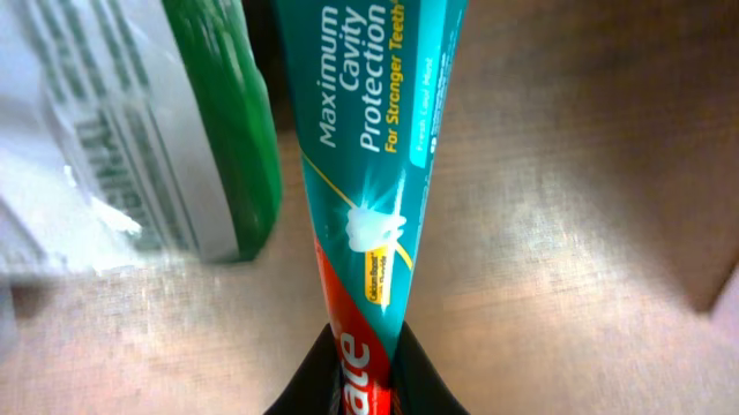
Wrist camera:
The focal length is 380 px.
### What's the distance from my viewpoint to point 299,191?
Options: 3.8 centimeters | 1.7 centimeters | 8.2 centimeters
8.2 centimeters

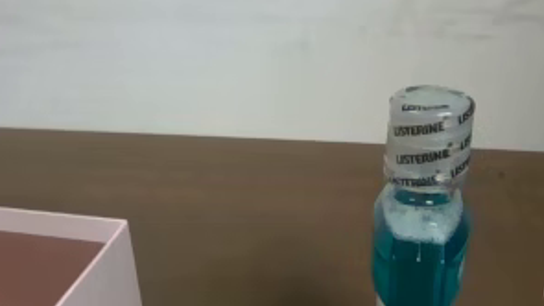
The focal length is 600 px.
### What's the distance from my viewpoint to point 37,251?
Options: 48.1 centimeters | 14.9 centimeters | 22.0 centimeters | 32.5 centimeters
32.5 centimeters

